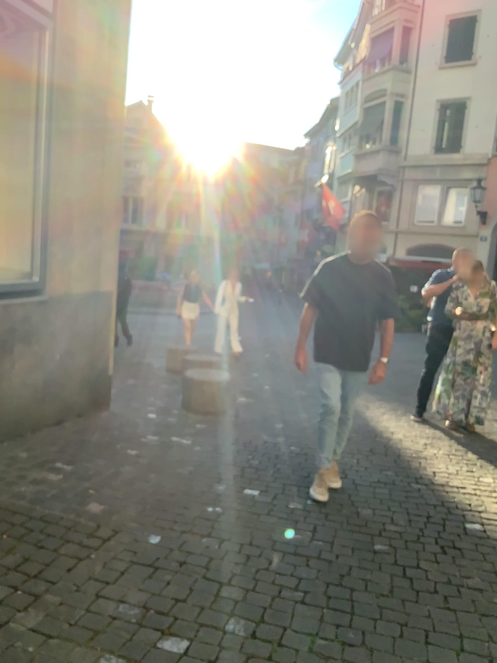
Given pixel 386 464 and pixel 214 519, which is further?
pixel 386 464

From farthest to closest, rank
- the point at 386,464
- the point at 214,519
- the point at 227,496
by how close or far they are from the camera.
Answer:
the point at 386,464
the point at 227,496
the point at 214,519

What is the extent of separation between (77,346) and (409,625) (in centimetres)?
351

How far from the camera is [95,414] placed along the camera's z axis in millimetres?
4917

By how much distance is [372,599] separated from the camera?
249 cm

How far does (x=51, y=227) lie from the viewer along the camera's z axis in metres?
4.39

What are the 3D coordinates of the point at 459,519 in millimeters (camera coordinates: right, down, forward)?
(1272, 1134, 3440)

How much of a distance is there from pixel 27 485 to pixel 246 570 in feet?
4.65

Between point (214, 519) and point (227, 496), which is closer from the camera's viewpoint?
point (214, 519)

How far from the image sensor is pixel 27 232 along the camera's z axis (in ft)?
14.4

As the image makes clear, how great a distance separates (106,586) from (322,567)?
1008 mm

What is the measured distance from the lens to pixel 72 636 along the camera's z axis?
2.04 metres

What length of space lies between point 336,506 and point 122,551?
140cm

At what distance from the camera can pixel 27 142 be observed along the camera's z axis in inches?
172

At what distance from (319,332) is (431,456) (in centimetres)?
174

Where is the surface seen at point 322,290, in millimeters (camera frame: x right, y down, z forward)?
(487, -269, 3734)

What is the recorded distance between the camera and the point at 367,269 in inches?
148

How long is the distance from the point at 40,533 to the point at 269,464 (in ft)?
6.15

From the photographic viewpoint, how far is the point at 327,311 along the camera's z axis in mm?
3749

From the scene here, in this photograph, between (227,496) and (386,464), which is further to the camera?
(386,464)

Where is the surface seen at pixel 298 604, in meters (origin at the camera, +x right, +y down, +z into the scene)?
(0.21, 1.14, 2.40)

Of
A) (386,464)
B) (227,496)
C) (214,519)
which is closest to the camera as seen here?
(214,519)

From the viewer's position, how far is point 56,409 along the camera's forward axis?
4.61 meters
